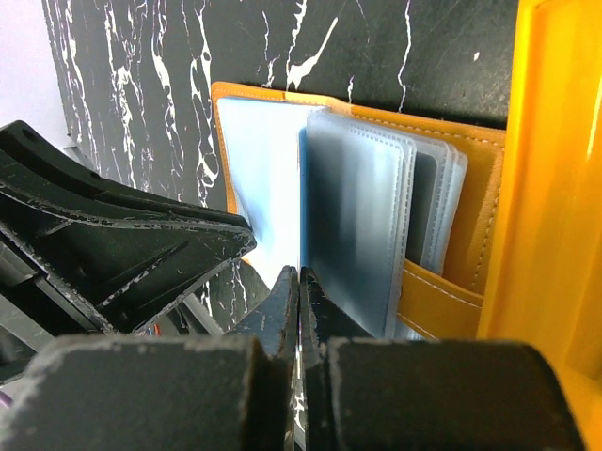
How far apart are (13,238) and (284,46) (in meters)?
0.132

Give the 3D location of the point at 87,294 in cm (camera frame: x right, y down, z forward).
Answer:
(-9.6, 2.9, 16.2)

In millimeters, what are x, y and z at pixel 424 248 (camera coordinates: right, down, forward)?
(36, 6, 111)

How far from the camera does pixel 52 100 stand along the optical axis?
52.0cm

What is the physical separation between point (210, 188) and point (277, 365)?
21.4 cm

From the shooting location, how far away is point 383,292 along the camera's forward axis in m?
0.126

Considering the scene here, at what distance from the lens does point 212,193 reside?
0.800 feet

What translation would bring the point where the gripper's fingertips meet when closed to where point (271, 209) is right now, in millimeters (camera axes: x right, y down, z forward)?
(-15, -29, 33)

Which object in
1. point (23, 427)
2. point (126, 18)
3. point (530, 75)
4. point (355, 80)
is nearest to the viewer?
point (23, 427)

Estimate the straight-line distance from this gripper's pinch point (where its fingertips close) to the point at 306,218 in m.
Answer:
0.025

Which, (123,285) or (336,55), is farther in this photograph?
(123,285)

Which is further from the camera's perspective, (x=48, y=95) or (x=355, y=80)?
(x=48, y=95)

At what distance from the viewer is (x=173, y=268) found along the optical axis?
0.182 m

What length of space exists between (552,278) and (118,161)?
0.396 meters

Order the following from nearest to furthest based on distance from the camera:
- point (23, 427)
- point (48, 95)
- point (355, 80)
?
1. point (23, 427)
2. point (355, 80)
3. point (48, 95)

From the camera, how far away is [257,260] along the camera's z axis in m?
0.205

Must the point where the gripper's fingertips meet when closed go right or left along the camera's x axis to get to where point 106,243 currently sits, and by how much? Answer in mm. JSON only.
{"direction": "left", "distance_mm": 87}

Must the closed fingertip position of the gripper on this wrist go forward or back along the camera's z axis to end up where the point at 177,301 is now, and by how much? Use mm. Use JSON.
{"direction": "forward", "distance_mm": 36}

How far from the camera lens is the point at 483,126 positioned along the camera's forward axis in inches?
4.18

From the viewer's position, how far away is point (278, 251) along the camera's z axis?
0.186 meters

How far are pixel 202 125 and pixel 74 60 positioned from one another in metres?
0.276

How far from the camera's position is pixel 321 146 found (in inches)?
5.46

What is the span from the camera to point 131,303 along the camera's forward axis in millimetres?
180

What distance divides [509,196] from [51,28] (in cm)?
53.6

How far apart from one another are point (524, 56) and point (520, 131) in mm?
15

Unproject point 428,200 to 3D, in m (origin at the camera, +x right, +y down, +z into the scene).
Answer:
(0.035, -0.008, 0.104)

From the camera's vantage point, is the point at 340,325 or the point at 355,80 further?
the point at 355,80
